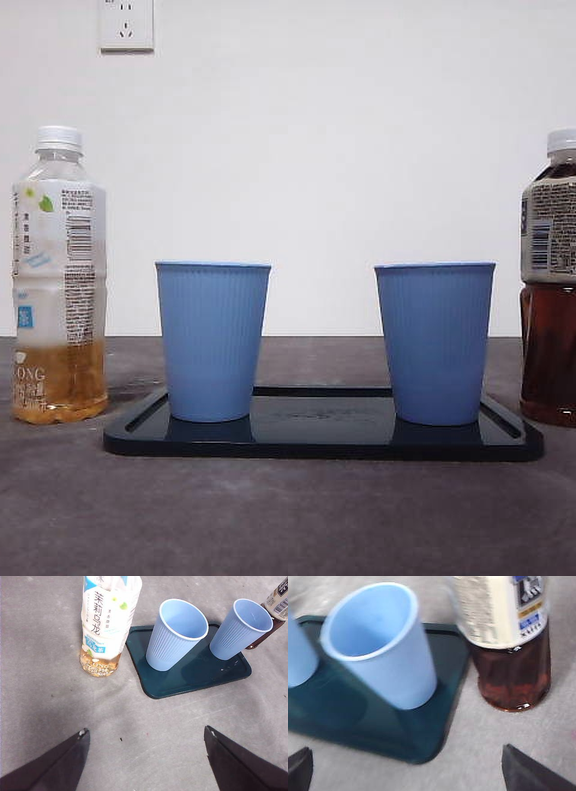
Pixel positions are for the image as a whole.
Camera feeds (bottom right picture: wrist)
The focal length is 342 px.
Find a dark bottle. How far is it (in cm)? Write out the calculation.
Position in the image: (500, 600)
Endpoints: (453, 603), (545, 601)
Span in the image = sqrt((545 - 453)^2 + (603 - 601)^2) = 92 px
Physical span ≈ 5.9 cm
Depth = focal length * physical span / span in the image = 342 * 5.9 / 92 = 21.9 cm
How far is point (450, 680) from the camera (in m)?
0.347
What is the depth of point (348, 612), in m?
0.309
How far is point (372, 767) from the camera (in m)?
0.329
